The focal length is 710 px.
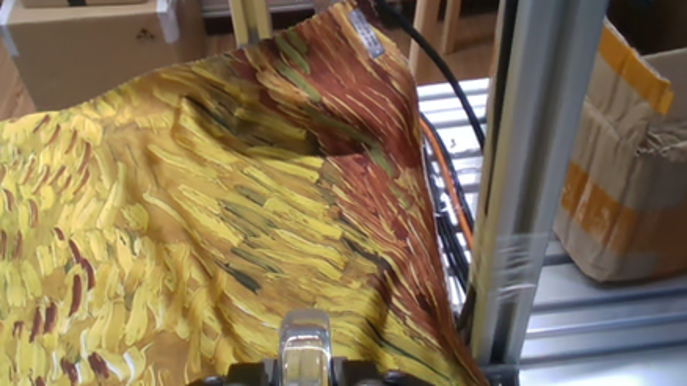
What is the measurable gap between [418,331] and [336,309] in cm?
6.0

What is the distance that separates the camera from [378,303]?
518 mm

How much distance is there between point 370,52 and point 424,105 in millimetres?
81

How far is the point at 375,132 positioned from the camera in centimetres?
61.7

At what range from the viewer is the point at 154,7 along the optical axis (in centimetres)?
163.7

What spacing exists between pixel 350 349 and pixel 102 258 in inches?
8.57

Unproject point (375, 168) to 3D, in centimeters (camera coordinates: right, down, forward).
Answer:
(2.8, -2.1, 61.0)

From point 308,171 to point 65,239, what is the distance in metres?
0.209

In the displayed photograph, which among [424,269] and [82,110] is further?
[82,110]

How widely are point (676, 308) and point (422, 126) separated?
247mm

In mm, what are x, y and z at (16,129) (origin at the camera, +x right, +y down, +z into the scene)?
(-309, -60, 659)

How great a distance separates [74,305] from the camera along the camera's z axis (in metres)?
0.532

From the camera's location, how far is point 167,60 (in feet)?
5.646

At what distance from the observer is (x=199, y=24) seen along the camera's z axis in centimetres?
203.4

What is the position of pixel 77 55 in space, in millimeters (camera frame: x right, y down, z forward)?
(-643, -332, 1686)

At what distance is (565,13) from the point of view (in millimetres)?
255

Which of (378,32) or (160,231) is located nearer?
(160,231)

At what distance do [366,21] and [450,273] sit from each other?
0.236 meters

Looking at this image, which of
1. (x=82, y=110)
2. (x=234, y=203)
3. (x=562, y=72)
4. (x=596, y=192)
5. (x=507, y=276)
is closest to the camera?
(x=562, y=72)

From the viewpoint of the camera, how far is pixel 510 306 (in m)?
0.401

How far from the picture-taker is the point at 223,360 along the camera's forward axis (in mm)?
483

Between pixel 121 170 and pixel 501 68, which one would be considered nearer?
pixel 501 68

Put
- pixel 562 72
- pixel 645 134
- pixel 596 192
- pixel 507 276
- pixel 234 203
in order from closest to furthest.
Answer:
1. pixel 562 72
2. pixel 507 276
3. pixel 645 134
4. pixel 596 192
5. pixel 234 203
